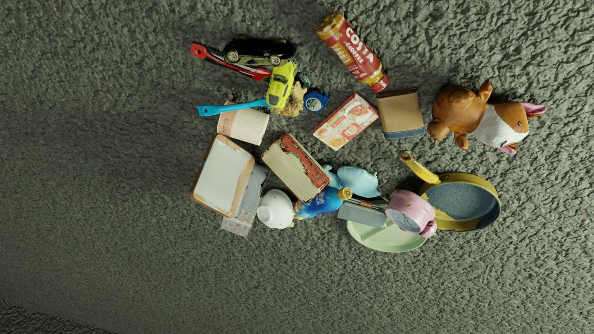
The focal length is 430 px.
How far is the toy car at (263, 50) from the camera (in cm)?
86.7
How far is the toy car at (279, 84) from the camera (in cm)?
88.0
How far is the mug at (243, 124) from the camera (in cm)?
102.9
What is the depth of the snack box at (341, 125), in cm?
97.6
